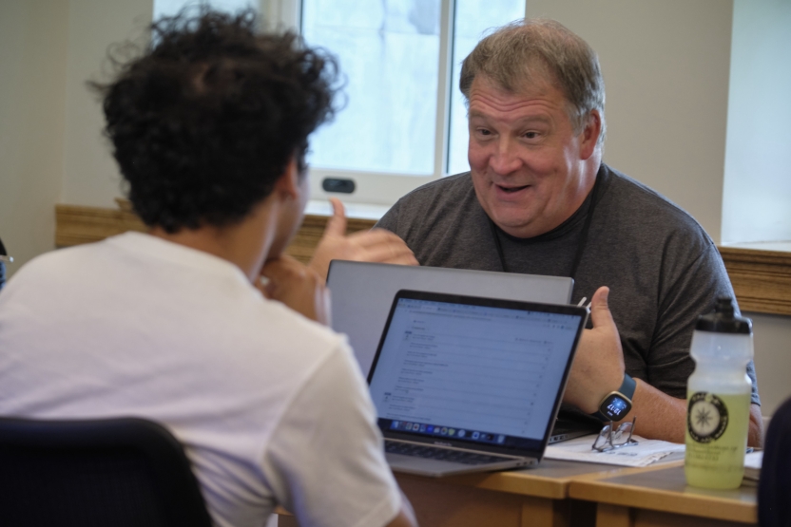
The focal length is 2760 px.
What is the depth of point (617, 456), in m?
3.964
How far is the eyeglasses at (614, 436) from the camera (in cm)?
404.6
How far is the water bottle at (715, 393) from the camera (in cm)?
372.7
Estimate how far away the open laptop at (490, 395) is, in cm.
388.9
